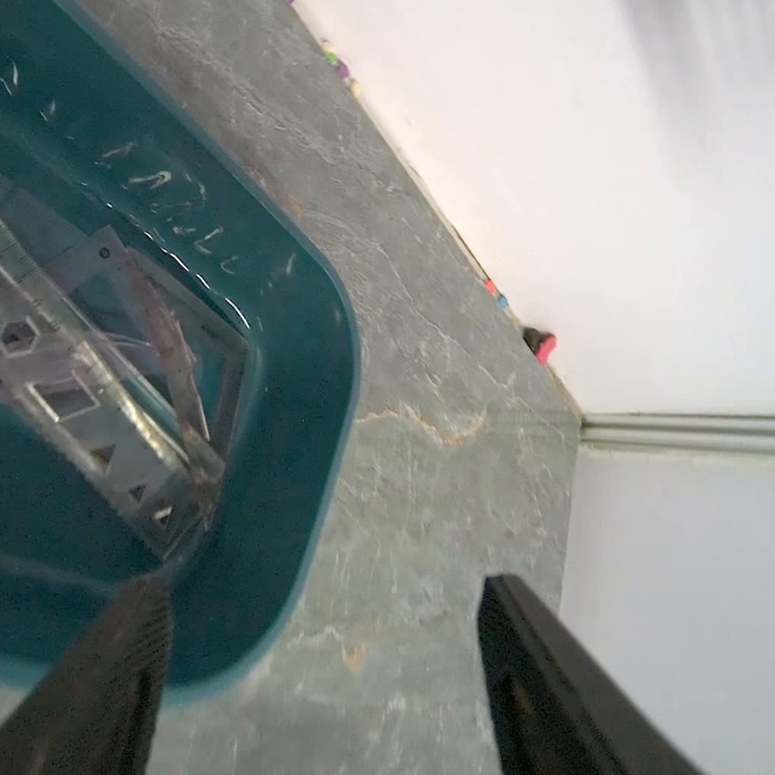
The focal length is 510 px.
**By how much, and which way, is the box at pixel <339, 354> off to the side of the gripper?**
It comes to 1.2cm right.

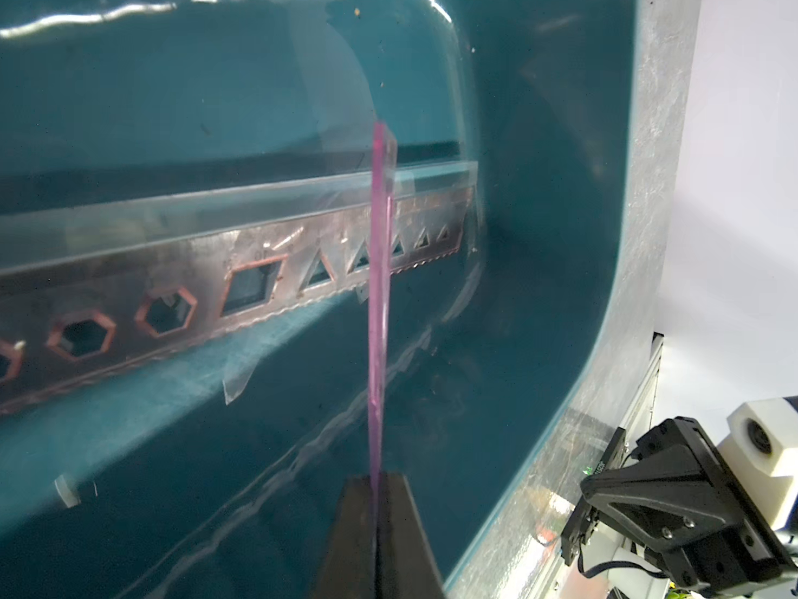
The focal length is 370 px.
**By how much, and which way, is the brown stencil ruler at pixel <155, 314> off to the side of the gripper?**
It comes to 5.5cm left.

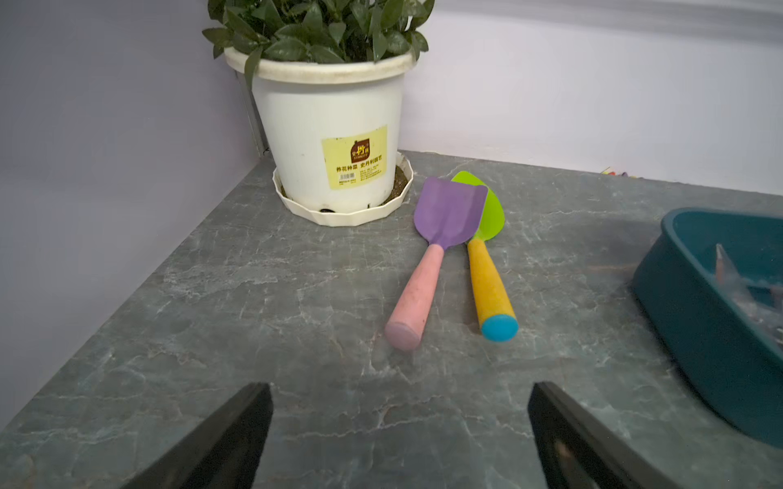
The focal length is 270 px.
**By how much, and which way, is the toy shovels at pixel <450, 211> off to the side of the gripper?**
It comes to 6.3cm right.

